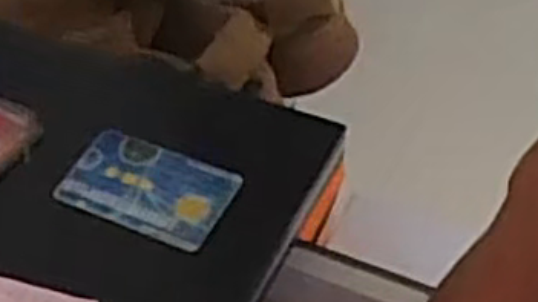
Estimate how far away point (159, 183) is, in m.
0.55
